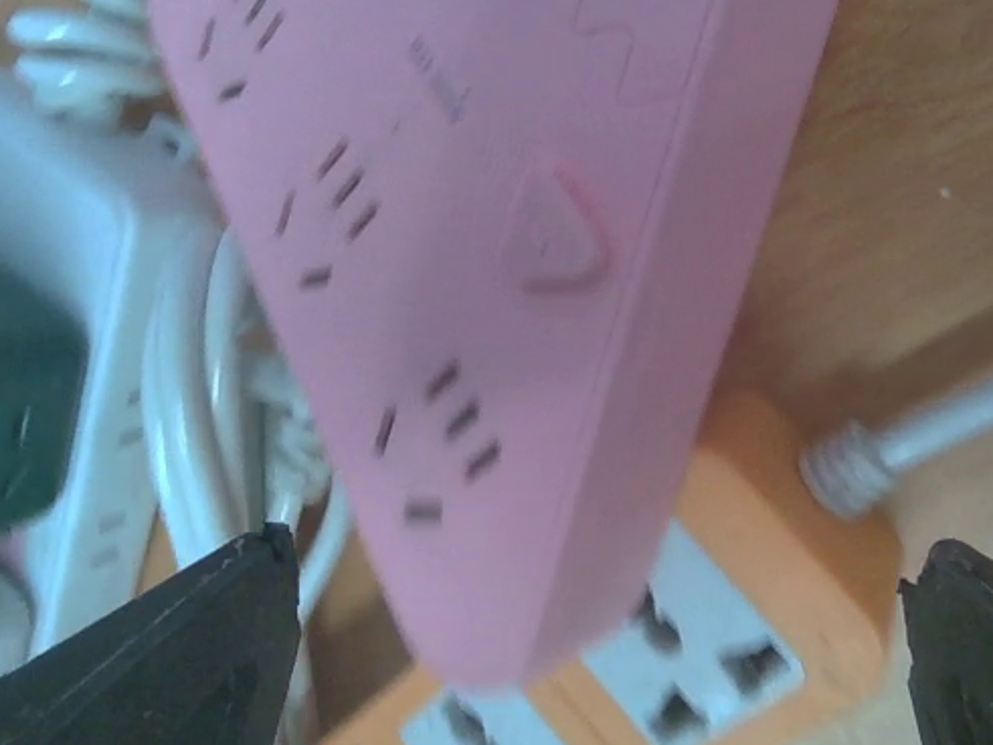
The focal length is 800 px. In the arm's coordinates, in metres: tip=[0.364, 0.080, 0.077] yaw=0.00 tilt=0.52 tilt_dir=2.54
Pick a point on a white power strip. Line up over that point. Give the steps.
White power strip: pixel (81, 209)
Spot straight below the gripper: (674, 507)
Gap right in the picture ≈ -0.143 m
Gap up in the picture ≈ 0.040 m
Picture right, in the arm's axes = (cos(yaw), sin(yaw)) = (cos(0.00), sin(0.00)) = (1.000, 0.000)
Picture up, in the arm's axes = (-sin(yaw), cos(yaw)) = (0.000, 1.000)
Move = gap right × picture right + gap up × picture up = -0.143 × (1.000, 0.000) + 0.040 × (0.000, 1.000) = (-0.143, 0.040) m
Goal = tip + move = (0.364, 0.080) + (-0.143, 0.040) = (0.221, 0.120) m
Distance to move = √((-0.143)² + 0.040²) = 0.148 m
Already lined up (within 0.02 m)? 0.148 ≥ 0.02, so no
